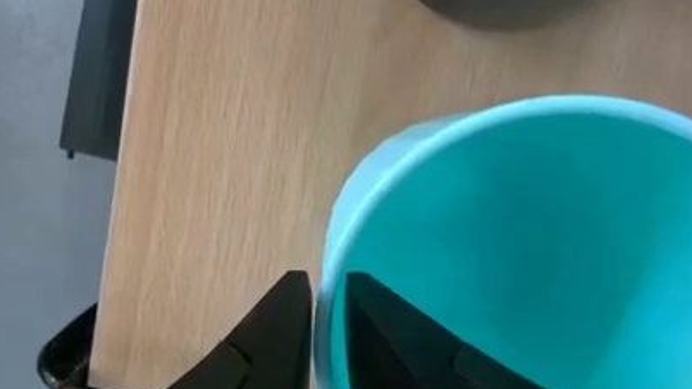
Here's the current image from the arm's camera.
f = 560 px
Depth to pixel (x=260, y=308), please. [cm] 8.6
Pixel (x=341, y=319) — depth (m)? 0.101
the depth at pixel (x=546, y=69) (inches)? 7.3
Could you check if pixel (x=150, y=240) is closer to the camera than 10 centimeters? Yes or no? no
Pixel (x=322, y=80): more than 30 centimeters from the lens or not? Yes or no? no
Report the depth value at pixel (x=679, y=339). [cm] 12.5
